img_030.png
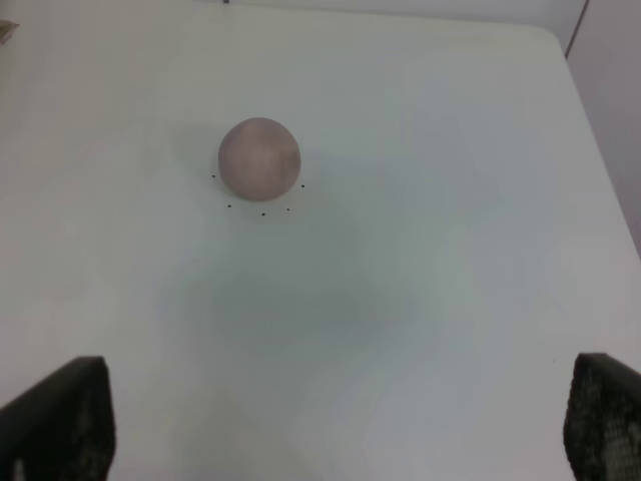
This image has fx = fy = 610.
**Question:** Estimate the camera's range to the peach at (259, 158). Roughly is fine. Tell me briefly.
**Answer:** It's 0.40 m away.

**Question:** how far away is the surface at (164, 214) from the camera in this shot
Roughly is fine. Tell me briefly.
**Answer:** About 0.43 m from the camera.

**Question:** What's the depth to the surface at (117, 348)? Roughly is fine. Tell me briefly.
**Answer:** About 0.36 m from the camera.

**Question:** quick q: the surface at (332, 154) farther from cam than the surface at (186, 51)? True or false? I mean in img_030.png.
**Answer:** false

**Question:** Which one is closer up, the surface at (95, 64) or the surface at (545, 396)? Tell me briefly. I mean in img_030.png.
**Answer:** The surface at (545, 396) is nearer the lens.

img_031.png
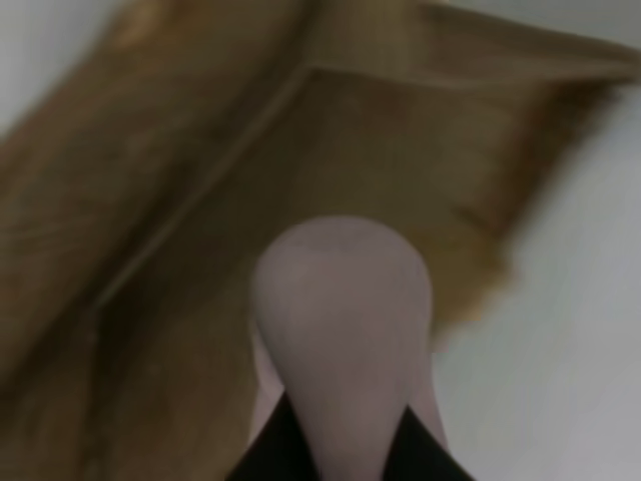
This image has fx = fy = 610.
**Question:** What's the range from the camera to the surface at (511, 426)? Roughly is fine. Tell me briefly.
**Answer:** It's 0.28 m away.

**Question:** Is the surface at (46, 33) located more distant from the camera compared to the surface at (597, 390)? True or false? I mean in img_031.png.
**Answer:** true

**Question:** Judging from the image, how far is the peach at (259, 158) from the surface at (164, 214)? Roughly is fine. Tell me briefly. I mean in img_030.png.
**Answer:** About 0.08 m.

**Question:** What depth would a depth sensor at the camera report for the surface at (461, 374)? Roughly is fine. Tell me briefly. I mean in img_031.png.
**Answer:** Looks like 0.30 m.

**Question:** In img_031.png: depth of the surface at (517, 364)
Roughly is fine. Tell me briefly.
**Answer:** Estimated at 0.29 m.

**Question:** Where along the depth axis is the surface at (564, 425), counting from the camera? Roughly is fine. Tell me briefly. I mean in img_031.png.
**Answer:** I'd estimate 0.28 m.

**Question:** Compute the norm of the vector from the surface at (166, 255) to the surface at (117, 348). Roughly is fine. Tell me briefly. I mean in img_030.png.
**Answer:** Just about 0.07 m.

